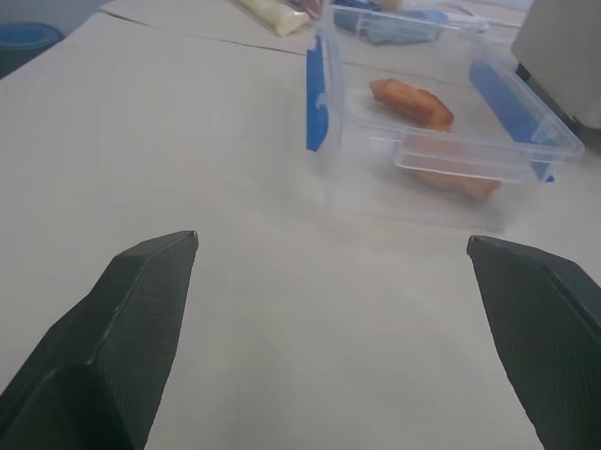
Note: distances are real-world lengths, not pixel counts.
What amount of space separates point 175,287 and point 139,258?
1.4 centimetres

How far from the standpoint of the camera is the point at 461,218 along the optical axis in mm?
230

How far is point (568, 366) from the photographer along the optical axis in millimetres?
63

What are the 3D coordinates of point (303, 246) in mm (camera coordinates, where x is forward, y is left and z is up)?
(200, -1, -11)

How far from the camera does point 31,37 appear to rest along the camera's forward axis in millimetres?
845

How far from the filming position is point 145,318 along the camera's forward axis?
0.229ft

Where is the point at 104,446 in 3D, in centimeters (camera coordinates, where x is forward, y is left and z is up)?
(6.1, 3.0, -3.4)

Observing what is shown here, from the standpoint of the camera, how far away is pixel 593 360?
0.193 feet

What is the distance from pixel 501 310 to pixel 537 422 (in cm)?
2.2

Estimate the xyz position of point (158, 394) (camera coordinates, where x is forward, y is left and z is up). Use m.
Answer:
(0.075, 0.026, -0.031)

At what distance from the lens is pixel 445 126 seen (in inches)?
11.59

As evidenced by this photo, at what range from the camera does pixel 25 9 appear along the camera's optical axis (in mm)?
897

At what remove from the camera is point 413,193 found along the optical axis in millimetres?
242

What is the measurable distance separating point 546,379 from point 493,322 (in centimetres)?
2.1

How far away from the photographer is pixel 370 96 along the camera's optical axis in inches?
12.73

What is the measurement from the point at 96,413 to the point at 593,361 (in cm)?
7.4

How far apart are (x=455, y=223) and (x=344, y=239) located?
0.221ft
